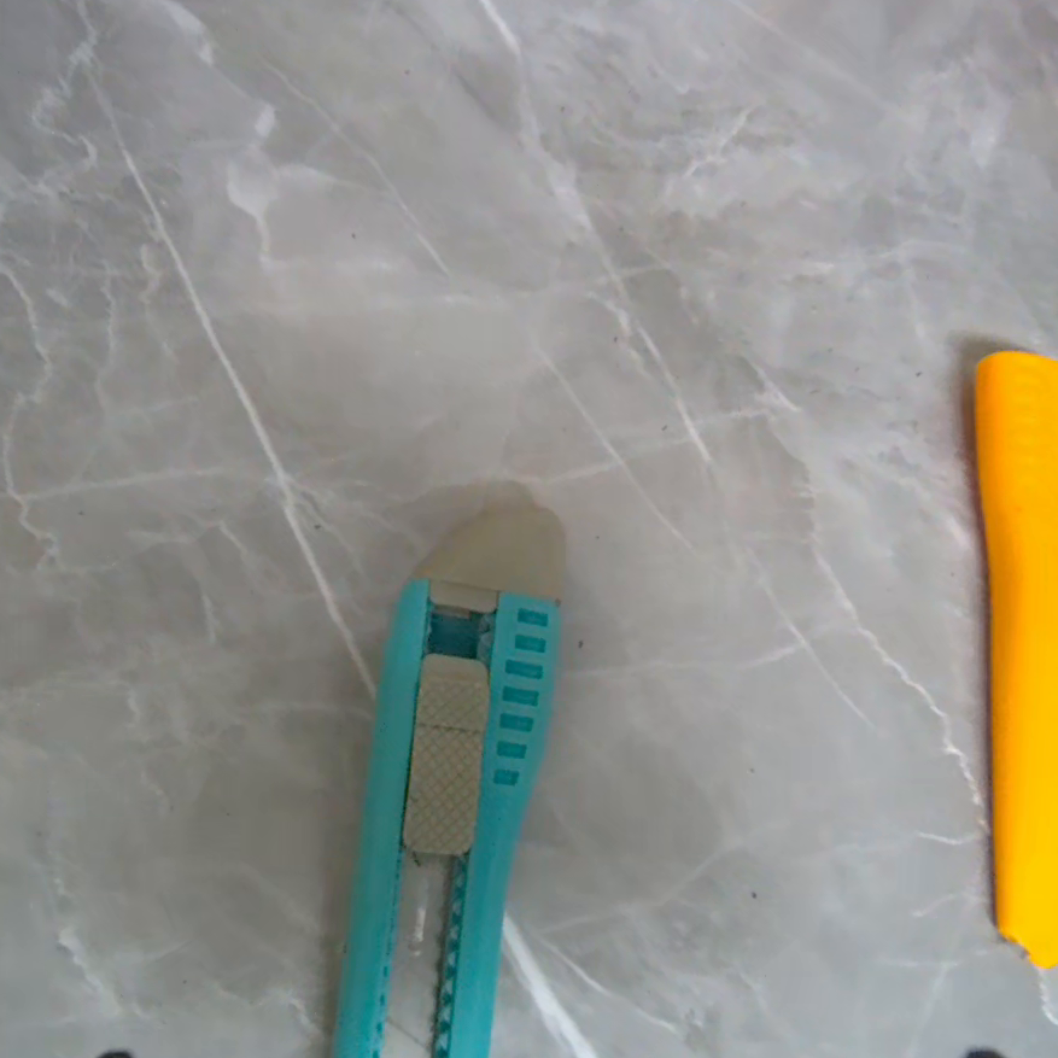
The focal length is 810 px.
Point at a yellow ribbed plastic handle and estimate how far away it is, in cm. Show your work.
Location: (1035, 398)
Endpoints: (1041, 357), (1041, 966)
Span in pixels = 966 - 357 = 609 px
True span ≈ 14.0 cm
Distance from the camera = focal length × true span / span in pixels = 810 × 14.0 / 609 = 18.6 cm
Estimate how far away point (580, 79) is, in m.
0.206
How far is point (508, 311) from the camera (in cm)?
18.9
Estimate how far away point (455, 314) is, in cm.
18.5
